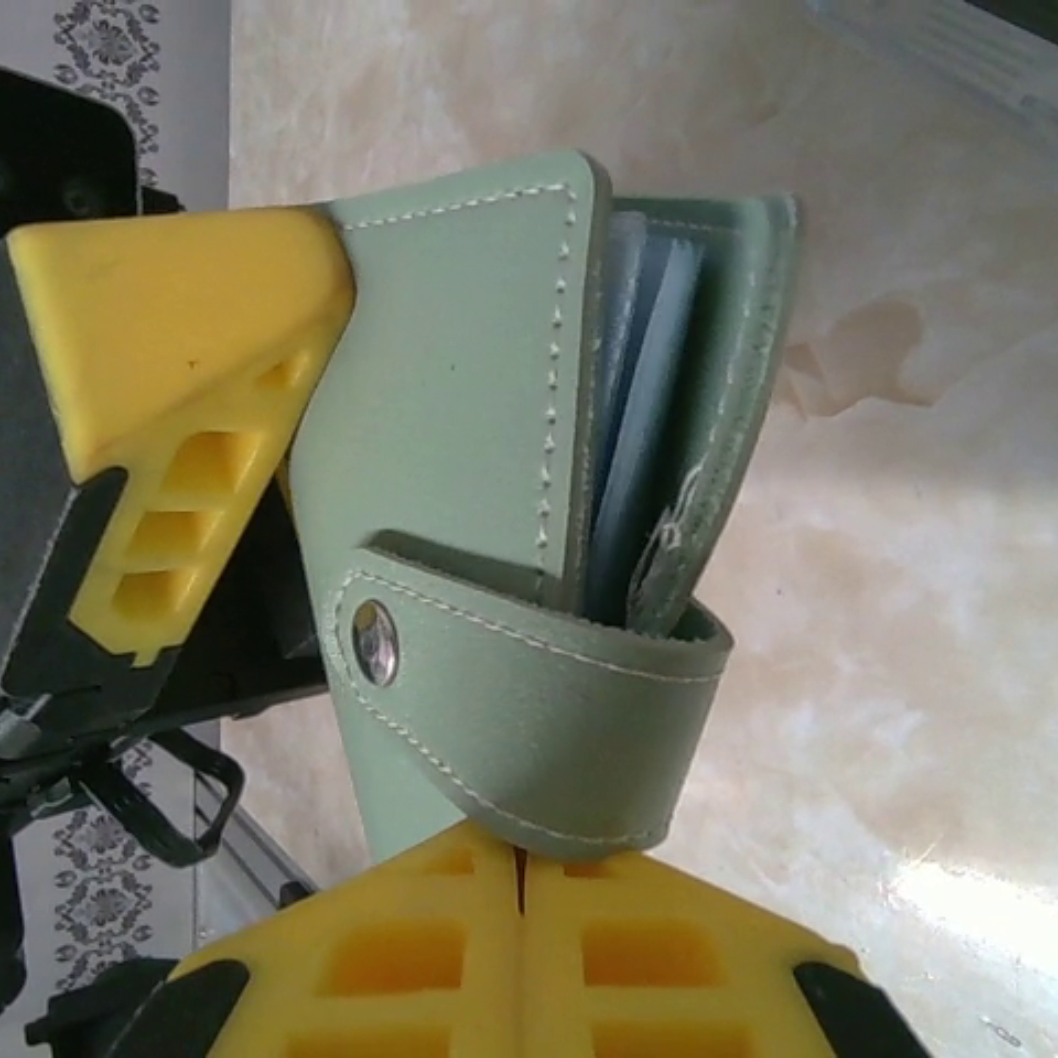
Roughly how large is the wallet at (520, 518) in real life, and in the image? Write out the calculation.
Real span ≈ 6.4 cm
Endpoints: (479, 821), (570, 153)
Apparent span = √((570 − 479)² + (821 − 153)²) = 674 px
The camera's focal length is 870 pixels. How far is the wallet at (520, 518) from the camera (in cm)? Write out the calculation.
Distance from the camera = focal length × real span ÷ apparent span = 870 × 6.4 ÷ 674 = 8.3 cm
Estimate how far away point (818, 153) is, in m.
0.225
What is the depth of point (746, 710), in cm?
24.8
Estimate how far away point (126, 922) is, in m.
0.689
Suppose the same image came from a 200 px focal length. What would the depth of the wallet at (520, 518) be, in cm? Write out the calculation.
Distance from the camera = focal length × real span ÷ apparent span = 200 × 6.4 ÷ 674 = 1.9 cm
